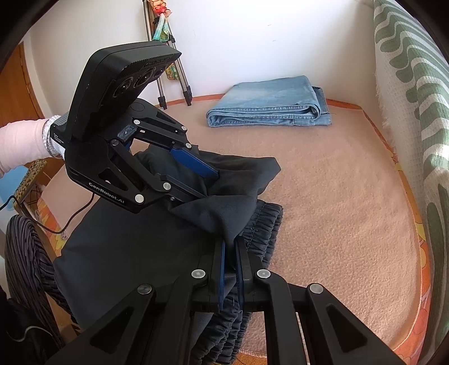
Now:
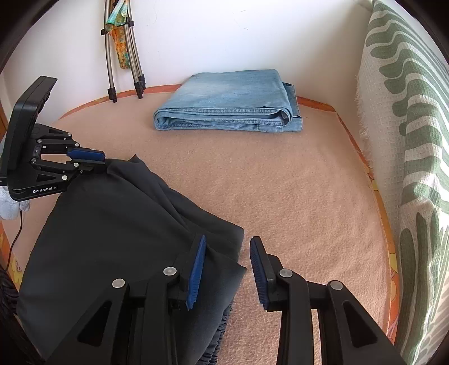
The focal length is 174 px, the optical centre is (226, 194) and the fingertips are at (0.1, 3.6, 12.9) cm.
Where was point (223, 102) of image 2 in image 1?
[264, 103]
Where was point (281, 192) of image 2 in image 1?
[314, 166]
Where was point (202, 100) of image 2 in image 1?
[246, 102]
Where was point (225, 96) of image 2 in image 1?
[265, 99]
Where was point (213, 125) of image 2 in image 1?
[257, 121]
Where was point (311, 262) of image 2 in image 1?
[342, 217]
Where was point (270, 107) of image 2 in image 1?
[301, 104]
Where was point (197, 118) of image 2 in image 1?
[244, 115]
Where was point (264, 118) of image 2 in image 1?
[297, 113]
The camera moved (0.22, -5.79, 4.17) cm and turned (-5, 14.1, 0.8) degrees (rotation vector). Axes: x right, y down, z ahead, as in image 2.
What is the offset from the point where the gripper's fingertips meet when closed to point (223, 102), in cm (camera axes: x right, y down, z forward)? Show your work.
In image 1: (264, 103)
Lens distortion: too large to triangulate
Depth by eye ≈ 26.5 cm
Right of the camera ≈ -0.5 cm
Down from the camera ≈ -15.6 cm
From the fingertips = (right, down, depth) - fingertips = (-0.5, -15.6, 26.5) - (0.1, 3.6, 12.9) = (-0.6, -19.2, 13.6) cm
Would the fingertips close on that exact spot? no
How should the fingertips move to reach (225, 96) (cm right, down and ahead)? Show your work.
In image 1: (265, 99)
Lens distortion: too large to triangulate
Depth by eye ≈ 28.1 cm
Right of the camera ≈ -0.3 cm
Down from the camera ≈ -17.8 cm
From the fingertips = (right, down, depth) - fingertips = (-0.3, -17.8, 28.1) - (0.1, 3.6, 12.9) = (-0.4, -21.4, 15.2) cm
Would the fingertips close on that exact spot? no
